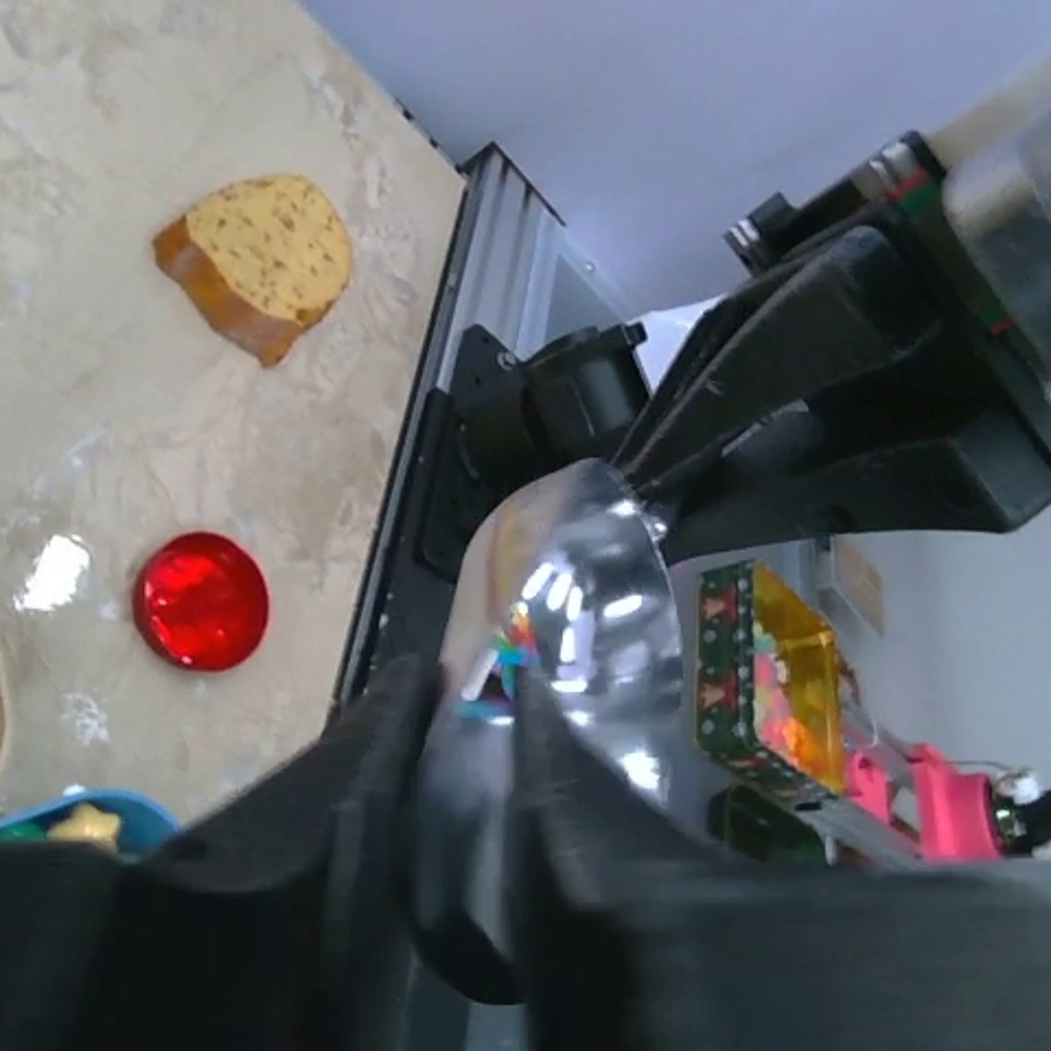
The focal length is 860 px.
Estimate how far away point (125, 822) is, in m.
0.321
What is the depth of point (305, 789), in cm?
8.7
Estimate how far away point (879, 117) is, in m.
0.652
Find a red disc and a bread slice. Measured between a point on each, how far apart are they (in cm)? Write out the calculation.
Red disc: at (202, 592), depth: about 40.0 cm
Bread slice: at (261, 252), depth: about 46.0 cm
Difference in the image plane: about 18.0 cm
Depth difference = 46.0 - 40.0 = 6.0 cm
Straight-line distance = sqrt(difference in the image plane^2 + depth difference^2) = sqrt(18.0^2 + 6.0^2) = 19.0 cm
